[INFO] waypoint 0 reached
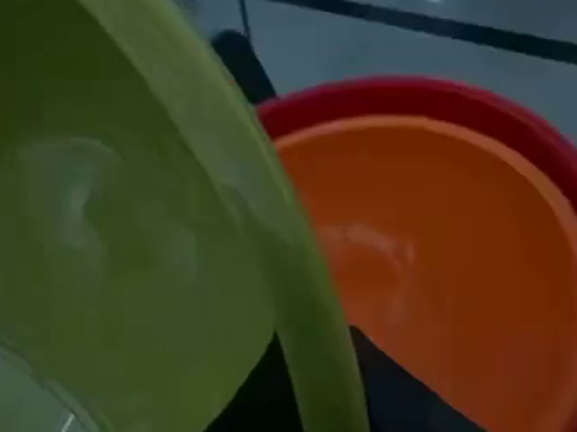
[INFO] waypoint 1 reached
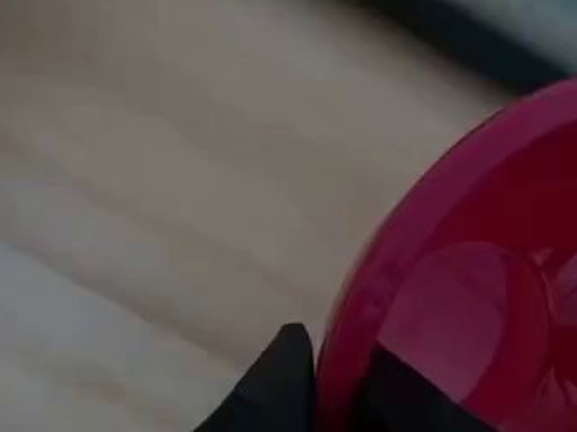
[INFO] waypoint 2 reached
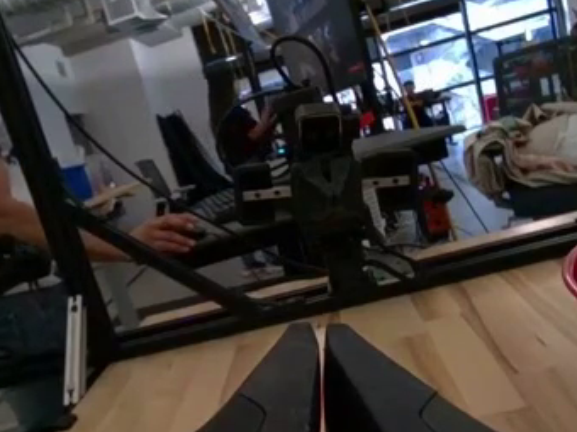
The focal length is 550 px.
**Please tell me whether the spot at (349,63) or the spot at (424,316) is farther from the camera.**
the spot at (349,63)

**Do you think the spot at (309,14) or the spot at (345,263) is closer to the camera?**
the spot at (345,263)

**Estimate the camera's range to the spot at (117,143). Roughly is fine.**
about 4595 millimeters

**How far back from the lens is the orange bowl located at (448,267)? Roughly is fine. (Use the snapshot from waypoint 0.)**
about 278 millimeters

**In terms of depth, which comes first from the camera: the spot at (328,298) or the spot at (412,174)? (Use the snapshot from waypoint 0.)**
the spot at (328,298)

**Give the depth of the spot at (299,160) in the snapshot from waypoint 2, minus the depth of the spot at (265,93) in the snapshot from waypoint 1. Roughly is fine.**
404 millimeters

